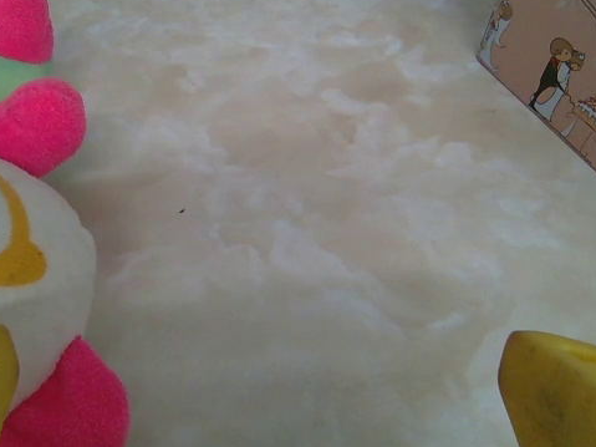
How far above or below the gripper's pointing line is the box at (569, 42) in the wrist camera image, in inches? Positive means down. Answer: -1.2
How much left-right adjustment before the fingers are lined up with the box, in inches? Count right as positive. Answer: 5.4
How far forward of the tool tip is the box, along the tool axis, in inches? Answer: 5.8
